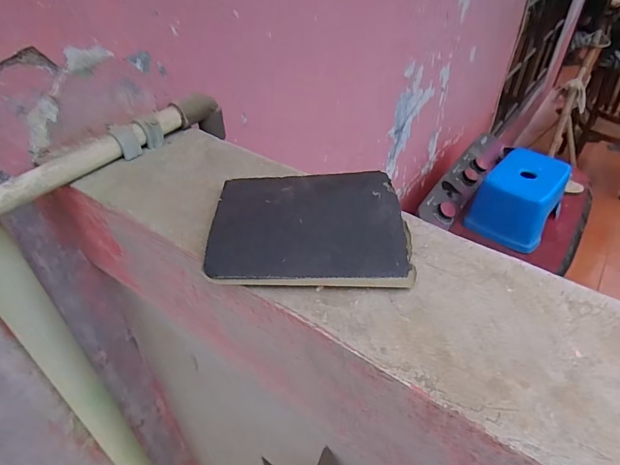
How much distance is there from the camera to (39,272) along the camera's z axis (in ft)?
1.451

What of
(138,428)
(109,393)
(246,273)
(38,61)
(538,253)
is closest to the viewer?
(246,273)

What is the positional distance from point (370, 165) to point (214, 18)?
2.015ft

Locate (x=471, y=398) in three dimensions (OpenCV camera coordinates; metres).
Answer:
(0.085, 0.087, 0.218)

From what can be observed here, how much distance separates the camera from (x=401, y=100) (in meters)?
1.065

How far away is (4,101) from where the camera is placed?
0.362 meters

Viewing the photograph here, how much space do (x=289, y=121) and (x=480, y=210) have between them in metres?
0.701

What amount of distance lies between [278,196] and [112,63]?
25.4 cm

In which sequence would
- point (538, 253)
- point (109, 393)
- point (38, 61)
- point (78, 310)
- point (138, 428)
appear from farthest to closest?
point (538, 253), point (138, 428), point (109, 393), point (78, 310), point (38, 61)

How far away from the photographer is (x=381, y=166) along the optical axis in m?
1.137

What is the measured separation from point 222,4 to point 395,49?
0.530m

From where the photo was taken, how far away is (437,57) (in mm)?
1145

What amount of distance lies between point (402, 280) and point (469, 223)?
3.309 feet

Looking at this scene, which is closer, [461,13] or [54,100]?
[54,100]

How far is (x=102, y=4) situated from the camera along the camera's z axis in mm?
400

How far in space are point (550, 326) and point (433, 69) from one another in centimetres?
107.3

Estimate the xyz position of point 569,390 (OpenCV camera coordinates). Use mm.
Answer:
(137, 84, 219)

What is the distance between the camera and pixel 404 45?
951 millimetres

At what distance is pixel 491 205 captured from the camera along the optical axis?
3.774 ft

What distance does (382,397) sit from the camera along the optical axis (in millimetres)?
245

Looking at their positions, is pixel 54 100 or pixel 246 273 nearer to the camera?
pixel 246 273

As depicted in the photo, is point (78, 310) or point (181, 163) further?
point (78, 310)

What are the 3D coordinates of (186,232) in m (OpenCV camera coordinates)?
(-0.096, 0.000, 0.321)
